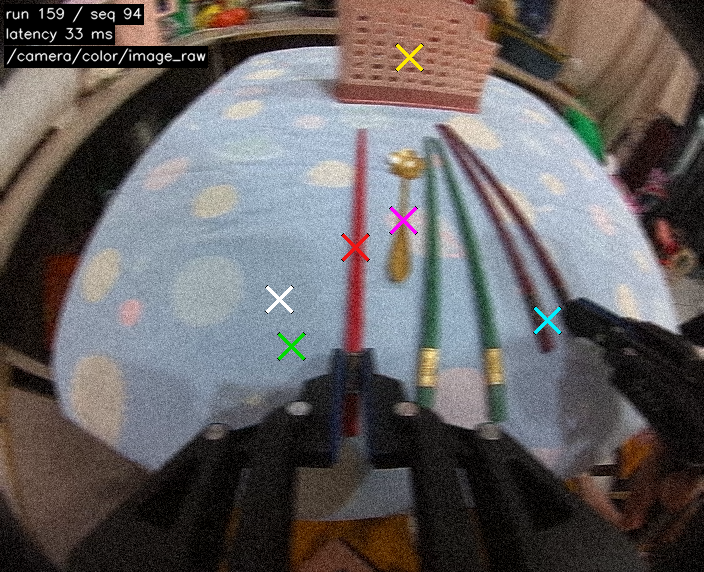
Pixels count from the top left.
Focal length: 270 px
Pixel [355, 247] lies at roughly 15.8 cm from the camera.
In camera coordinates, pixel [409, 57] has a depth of 20.3 cm.
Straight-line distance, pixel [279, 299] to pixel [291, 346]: 2.7 cm.
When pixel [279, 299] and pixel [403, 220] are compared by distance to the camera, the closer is pixel [279, 299].
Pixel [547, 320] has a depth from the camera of 14.4 cm.
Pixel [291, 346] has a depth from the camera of 12.9 cm.
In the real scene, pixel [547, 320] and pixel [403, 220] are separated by 11.9 cm, point to point.
